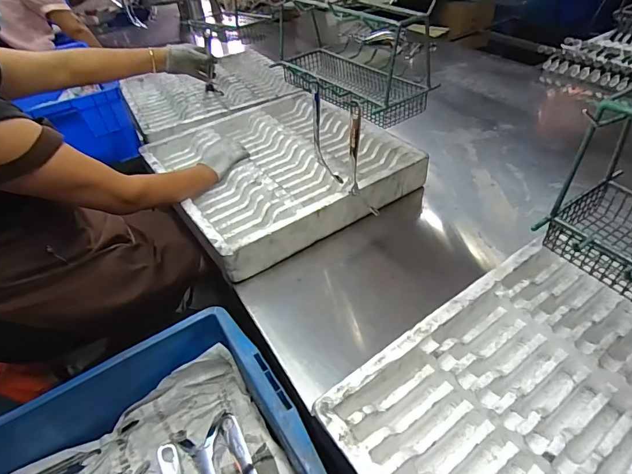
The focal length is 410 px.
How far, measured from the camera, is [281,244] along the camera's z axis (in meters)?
0.816

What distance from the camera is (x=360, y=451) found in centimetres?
47.9

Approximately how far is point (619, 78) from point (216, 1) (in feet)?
6.772

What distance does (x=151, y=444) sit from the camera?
0.627 meters

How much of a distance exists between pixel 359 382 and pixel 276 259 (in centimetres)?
34.4

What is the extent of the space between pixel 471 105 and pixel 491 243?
2.040 ft

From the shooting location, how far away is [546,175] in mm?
986

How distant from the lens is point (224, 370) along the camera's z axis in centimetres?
66.3

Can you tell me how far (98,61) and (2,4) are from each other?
0.740 m

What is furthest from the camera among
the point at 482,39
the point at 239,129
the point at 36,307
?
the point at 482,39

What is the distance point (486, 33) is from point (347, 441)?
201.8cm

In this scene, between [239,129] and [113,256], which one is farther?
[239,129]

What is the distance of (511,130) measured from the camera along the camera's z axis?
117.1 cm

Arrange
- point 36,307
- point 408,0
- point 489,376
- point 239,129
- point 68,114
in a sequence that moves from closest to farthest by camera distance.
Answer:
1. point 489,376
2. point 36,307
3. point 68,114
4. point 239,129
5. point 408,0

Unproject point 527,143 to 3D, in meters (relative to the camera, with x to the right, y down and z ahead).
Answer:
(0.589, -0.259, 1.108)

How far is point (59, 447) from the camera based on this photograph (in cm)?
60.9

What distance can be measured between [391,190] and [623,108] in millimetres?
612

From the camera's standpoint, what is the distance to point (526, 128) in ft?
3.849

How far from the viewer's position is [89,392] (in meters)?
0.603

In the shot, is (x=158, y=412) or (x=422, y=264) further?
(x=422, y=264)

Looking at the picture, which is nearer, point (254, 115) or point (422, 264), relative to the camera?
point (422, 264)

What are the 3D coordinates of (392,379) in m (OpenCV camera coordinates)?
(0.112, 0.205, 0.583)

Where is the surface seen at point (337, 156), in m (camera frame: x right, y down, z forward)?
(0.054, -0.201, 1.011)
